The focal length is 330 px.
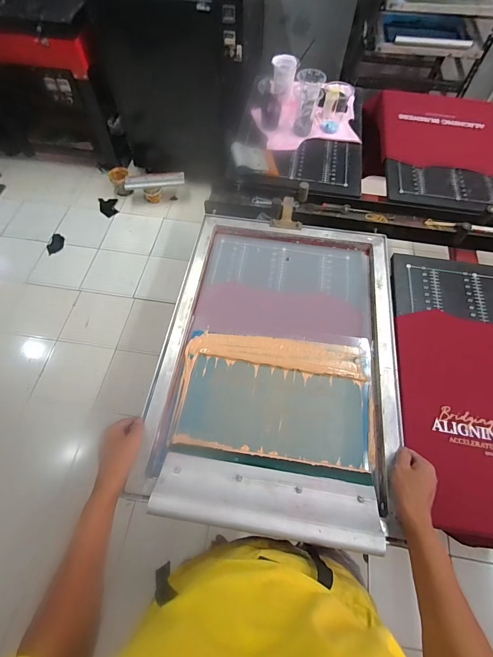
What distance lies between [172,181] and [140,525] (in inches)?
69.05

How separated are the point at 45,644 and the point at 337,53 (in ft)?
8.78

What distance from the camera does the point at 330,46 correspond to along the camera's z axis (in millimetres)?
1958

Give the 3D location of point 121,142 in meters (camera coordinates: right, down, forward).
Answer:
(-0.746, -1.111, 1.966)

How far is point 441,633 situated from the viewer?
1.285 ft

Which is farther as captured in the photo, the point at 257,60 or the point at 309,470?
the point at 257,60

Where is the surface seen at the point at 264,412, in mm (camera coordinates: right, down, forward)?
(35, 158, 624)

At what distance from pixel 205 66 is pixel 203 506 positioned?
6.384 feet

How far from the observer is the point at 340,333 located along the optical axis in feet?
2.33

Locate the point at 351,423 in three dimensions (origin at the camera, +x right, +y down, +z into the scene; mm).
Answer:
(196, 176, 613)

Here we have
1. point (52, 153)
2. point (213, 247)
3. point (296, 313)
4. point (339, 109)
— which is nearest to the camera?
point (296, 313)

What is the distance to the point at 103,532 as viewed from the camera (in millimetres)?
454

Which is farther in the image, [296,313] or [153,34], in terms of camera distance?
[153,34]

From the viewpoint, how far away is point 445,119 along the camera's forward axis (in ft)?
3.57

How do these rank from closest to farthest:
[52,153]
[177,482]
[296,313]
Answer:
[177,482] < [296,313] < [52,153]

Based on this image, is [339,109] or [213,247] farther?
[339,109]

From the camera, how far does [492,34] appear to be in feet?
4.58

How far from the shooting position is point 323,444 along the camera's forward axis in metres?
0.60

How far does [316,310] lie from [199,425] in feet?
1.16

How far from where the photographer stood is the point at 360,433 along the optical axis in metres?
0.60

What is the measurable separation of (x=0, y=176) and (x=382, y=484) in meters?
2.62

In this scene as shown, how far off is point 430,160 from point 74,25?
159.1cm

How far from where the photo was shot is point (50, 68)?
5.122 feet
